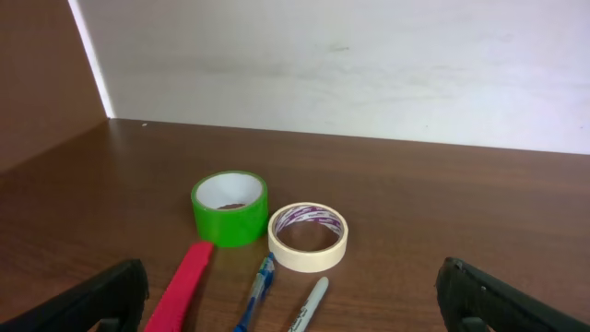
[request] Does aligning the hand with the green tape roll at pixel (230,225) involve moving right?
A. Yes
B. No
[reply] B
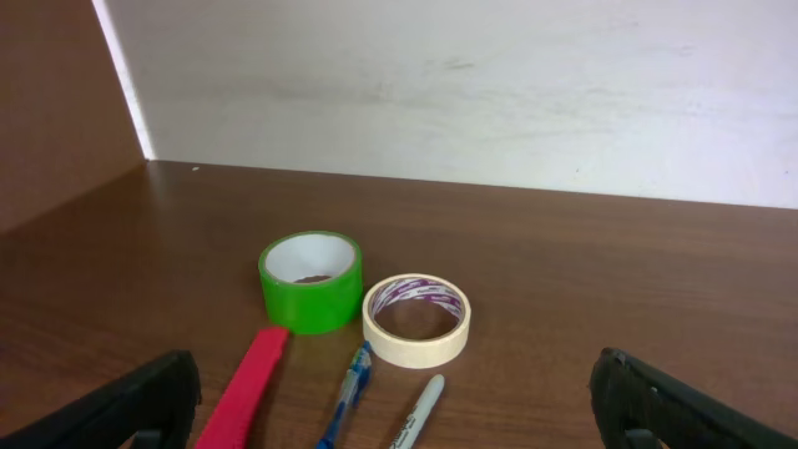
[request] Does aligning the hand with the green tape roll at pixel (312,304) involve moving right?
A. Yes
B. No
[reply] B
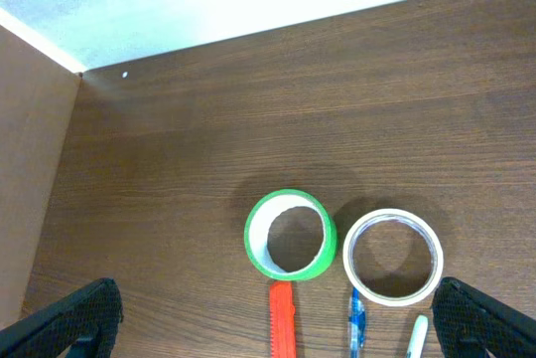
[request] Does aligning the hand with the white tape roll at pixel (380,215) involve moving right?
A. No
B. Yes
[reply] B
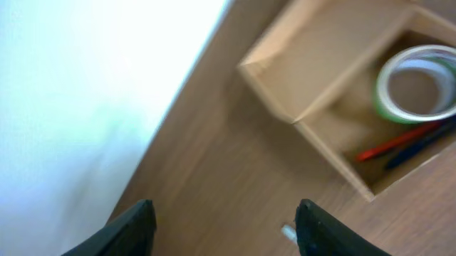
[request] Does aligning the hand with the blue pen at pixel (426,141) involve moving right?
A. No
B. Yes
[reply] B
